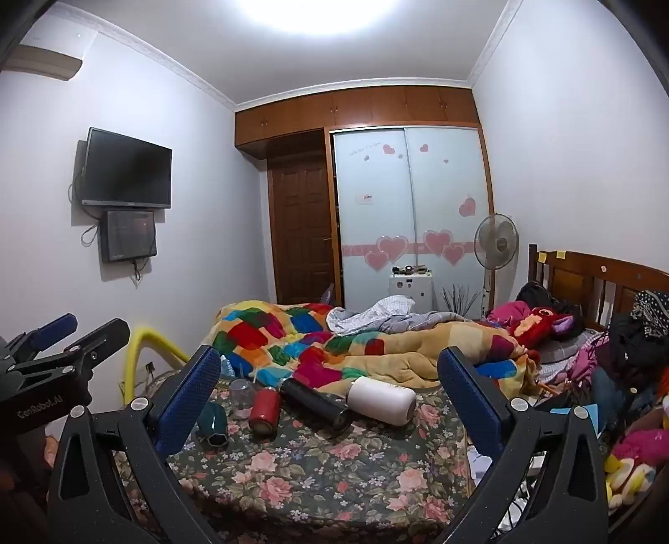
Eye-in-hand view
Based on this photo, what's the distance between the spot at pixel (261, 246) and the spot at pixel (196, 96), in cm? 193 cm
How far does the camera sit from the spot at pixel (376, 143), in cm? 216 cm
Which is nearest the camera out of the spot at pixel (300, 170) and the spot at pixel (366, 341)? the spot at pixel (366, 341)
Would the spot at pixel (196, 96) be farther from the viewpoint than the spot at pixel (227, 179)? no
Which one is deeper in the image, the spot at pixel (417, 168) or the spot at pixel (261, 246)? the spot at pixel (261, 246)
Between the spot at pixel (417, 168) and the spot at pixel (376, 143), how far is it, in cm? 44 cm
